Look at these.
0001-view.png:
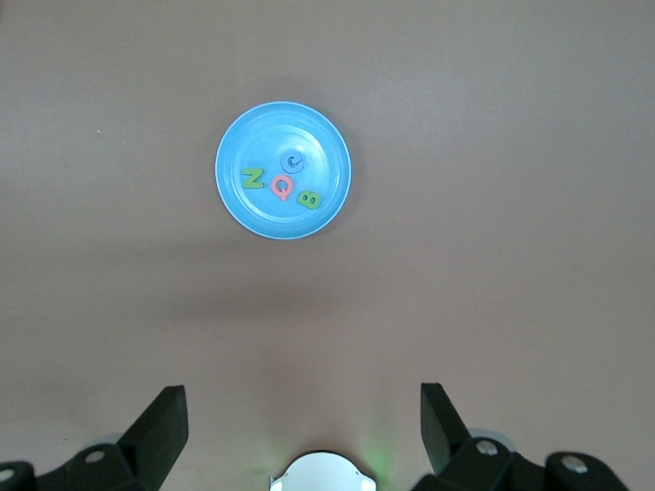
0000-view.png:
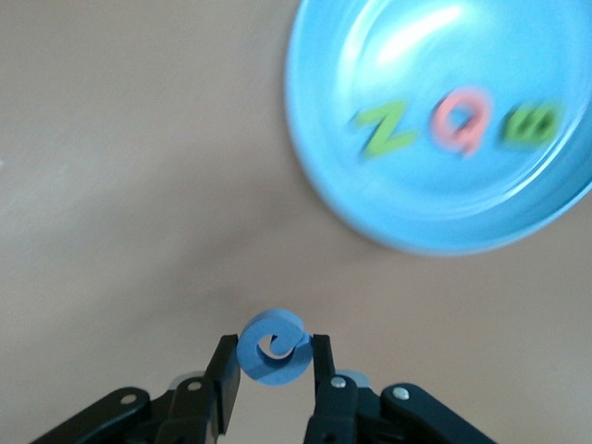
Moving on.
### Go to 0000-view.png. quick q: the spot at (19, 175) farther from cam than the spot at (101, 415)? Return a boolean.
true

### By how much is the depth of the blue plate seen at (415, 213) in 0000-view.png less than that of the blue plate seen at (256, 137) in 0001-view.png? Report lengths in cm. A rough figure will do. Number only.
36

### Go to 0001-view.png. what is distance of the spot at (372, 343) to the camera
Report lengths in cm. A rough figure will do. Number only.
65

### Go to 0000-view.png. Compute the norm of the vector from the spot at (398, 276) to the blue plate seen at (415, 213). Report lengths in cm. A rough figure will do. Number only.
5

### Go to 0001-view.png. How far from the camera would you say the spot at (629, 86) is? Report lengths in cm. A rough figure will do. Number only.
56

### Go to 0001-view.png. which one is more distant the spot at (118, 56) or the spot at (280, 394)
spot at (280, 394)

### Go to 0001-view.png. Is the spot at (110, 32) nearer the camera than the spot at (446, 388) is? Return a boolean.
true

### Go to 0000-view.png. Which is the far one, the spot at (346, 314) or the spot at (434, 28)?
spot at (346, 314)

